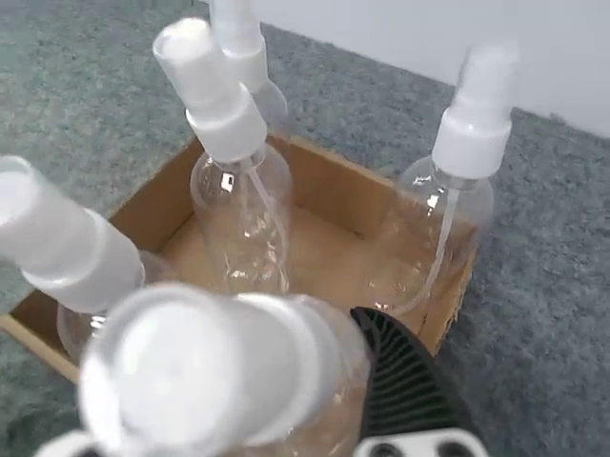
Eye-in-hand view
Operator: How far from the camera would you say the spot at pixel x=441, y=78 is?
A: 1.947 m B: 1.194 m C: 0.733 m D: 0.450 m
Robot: D: 0.450 m
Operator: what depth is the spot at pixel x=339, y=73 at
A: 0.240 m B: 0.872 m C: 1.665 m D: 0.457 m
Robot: D: 0.457 m
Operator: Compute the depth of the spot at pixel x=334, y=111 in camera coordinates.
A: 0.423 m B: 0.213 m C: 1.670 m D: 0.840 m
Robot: A: 0.423 m
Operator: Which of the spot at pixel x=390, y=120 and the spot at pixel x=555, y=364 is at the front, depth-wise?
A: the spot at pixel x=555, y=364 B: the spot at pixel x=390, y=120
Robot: A: the spot at pixel x=555, y=364
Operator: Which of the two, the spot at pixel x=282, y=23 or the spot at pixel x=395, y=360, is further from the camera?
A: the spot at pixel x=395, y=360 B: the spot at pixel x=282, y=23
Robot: B: the spot at pixel x=282, y=23
